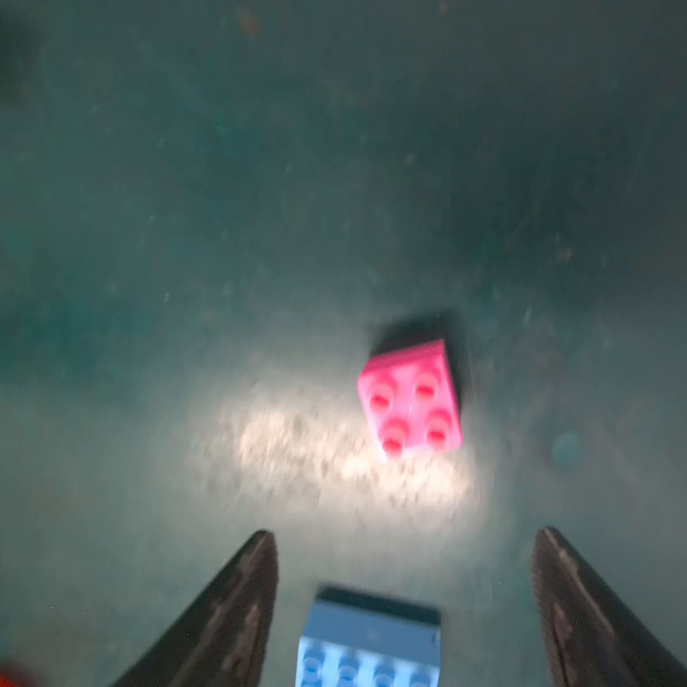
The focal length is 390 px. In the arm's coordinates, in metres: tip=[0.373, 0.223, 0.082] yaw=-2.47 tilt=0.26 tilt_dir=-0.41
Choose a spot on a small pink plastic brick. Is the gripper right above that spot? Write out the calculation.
Small pink plastic brick: pixel (411, 398)
Where the gripper would land: (408, 457)
Gap right in the image ≈ 0.001 m
Gap up in the image ≈ 0.022 m
Image right, in the arm's axes = (cos(yaw), sin(yaw)) = (cos(-2.47), sin(-2.47)) = (-0.783, -0.622)
Image up, in the arm's axes = (-sin(yaw), cos(yaw)) = (0.622, -0.783)
Move = gap right × image right + gap up × image up = 0.001 × (-0.783, -0.622) + 0.022 × (0.622, -0.783) = (0.013, -0.018) m
New position = tip + move = (0.373, 0.223) + (0.013, -0.018) = (0.386, 0.205) m
Distance to move = √(0.013² + (-0.018)²) = 0.022 m
Lined up (within 0.02 m)? 0.022 ≥ 0.02, so no
